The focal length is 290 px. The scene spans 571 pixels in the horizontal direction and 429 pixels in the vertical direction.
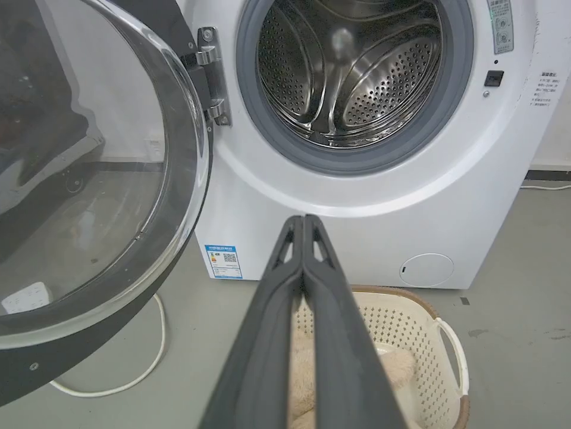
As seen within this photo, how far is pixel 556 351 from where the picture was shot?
1.749ft

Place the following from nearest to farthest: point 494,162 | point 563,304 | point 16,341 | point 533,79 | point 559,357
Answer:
1. point 16,341
2. point 533,79
3. point 494,162
4. point 559,357
5. point 563,304

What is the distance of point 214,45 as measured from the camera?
0.420 meters

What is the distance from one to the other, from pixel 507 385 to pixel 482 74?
0.552m

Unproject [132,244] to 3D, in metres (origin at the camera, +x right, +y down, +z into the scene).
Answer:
(-0.183, 0.036, 0.364)

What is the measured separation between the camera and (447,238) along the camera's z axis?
1.801ft

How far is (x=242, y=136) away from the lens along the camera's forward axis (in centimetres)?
50.1

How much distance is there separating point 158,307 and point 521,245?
976mm

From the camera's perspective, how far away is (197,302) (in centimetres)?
70.9

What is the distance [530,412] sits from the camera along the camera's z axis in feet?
1.515

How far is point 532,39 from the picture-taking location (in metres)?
0.337

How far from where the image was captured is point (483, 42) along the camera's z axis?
359 mm

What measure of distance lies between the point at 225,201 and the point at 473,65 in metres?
0.464

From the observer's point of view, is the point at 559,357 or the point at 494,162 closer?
the point at 494,162

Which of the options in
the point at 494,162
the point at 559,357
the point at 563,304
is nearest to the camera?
the point at 494,162

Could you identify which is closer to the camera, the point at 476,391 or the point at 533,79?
the point at 533,79

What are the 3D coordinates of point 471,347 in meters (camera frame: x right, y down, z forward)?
(0.381, 0.274, 0.565)

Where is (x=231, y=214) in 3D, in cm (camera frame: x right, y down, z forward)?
(-10.6, 0.1, 58.8)

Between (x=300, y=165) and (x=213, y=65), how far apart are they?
8.21 inches

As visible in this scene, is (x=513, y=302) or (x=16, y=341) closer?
(x=16, y=341)

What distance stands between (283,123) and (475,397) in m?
0.599

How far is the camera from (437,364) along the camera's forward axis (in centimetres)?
44.3

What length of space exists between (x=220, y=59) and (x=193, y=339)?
1.787 ft
